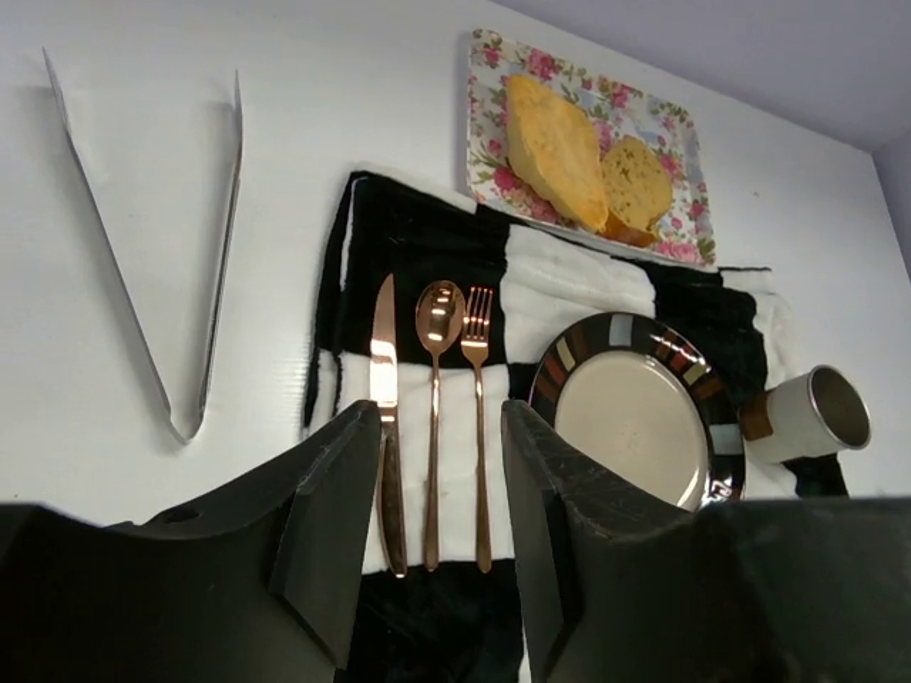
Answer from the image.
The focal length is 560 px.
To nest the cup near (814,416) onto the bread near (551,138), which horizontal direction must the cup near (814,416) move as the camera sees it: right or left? left
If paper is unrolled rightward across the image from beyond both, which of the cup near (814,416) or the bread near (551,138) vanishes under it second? the cup
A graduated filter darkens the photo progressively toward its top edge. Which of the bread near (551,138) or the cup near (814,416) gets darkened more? the bread
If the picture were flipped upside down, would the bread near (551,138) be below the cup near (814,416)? yes
